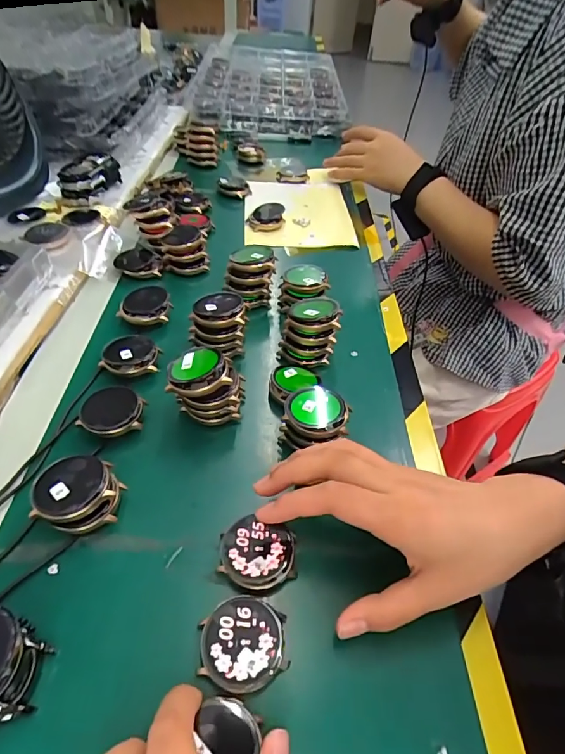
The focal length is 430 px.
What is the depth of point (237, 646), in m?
0.224
